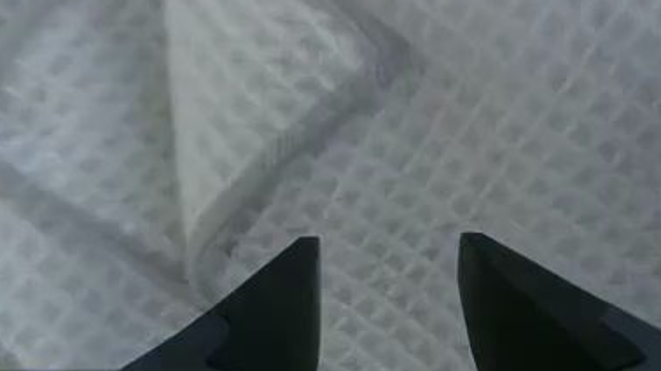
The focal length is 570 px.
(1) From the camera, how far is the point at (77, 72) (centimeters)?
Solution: 14.6 centimetres.
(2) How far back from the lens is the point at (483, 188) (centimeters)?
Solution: 14.2 centimetres.
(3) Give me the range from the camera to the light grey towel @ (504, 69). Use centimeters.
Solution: 13.4 centimetres.
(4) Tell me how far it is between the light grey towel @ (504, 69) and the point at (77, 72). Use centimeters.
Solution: 10.8 centimetres.
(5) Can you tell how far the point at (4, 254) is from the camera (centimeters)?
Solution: 14.5 centimetres.
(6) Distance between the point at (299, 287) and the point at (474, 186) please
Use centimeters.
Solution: 7.3 centimetres.
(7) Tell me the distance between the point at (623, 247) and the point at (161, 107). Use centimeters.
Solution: 12.3 centimetres.
